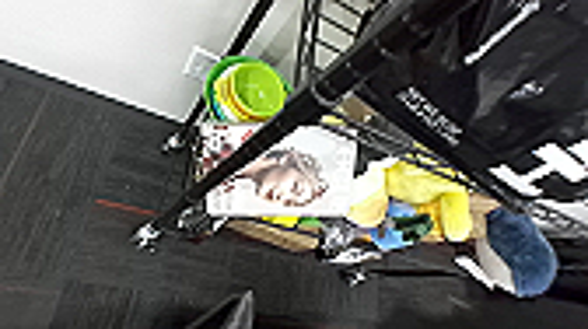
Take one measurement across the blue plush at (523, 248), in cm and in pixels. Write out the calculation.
Physical span: about 10.5 cm
Opposite edges: (506, 258), (542, 238)
Span in the image = sqrt((542 - 506)^2 + (258 - 238)^2) = 41 px
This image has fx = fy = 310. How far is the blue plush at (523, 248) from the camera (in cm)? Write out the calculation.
Distance from the camera = focal length * physical span / span in the image = 310 * 10.5 / 41 = 79.4 cm
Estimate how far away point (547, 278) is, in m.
0.735
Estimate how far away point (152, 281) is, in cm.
103.7
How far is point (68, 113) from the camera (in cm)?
104.5
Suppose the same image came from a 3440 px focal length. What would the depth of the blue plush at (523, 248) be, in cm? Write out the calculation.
Distance from the camera = focal length * physical span / span in the image = 3440 * 10.5 / 41 = 881.0 cm
